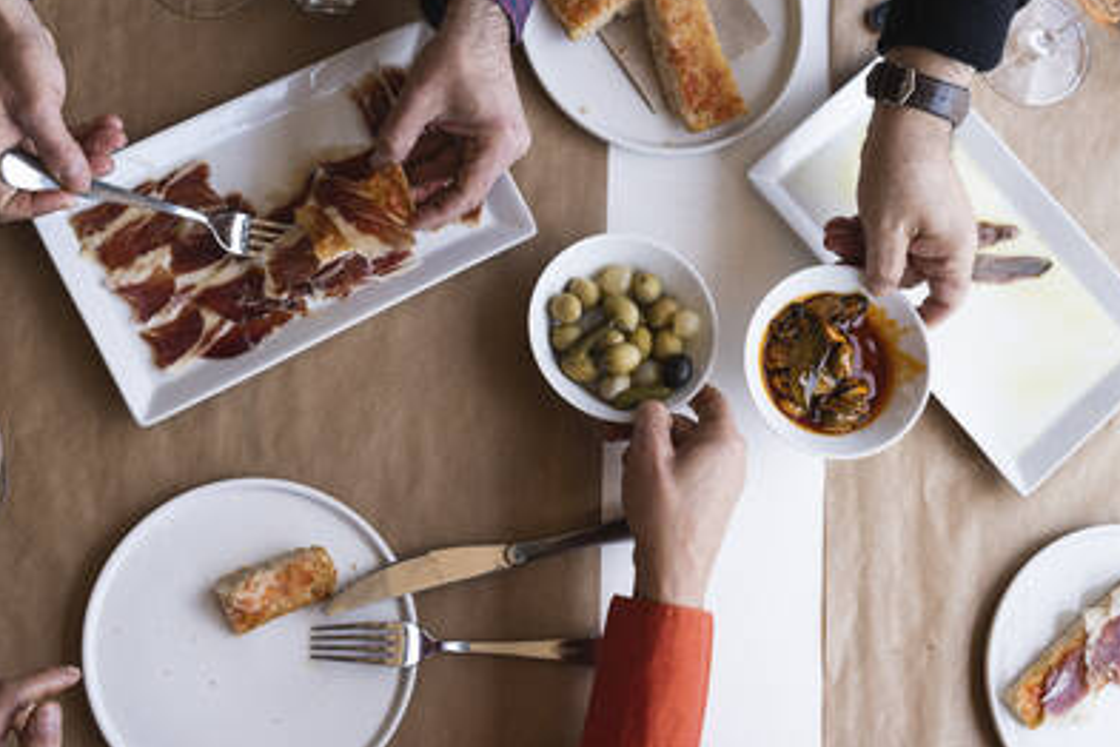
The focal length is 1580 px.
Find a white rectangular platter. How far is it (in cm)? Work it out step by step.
Pixel: (269, 178)
Edges: (92, 332), (423, 41)
Size in pixels = √((423 − 92)² + (332 − 41)²) = 441 px
Actual size ≈ 30.1 cm
Depth = focal length × actual size / size in pixels = 1580 × 30.1 / 441 = 107.8 cm
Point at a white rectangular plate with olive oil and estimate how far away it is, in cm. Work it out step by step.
Pixel: (1001, 329)
Edges: (813, 118), (1115, 409)
Size in pixels = √((1115 − 813)² + (409 − 118)²) = 419 px
Actual size ≈ 29.4 cm
Depth = focal length × actual size / size in pixels = 1580 × 29.4 / 419 = 110.9 cm
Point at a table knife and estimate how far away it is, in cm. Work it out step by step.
Pixel: (465, 565)
Edges: (329, 603), (628, 526)
Size in pixels = √((628 − 329)² + (603 − 526)²) = 309 px
Actual size ≈ 20.0 cm
Depth = focal length × actual size / size in pixels = 1580 × 20.0 / 309 = 102.3 cm
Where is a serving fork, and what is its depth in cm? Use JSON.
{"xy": [218, 223], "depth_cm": 104.3}
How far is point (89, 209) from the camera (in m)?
1.043
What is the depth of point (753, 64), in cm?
112.3
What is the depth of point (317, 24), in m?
1.100
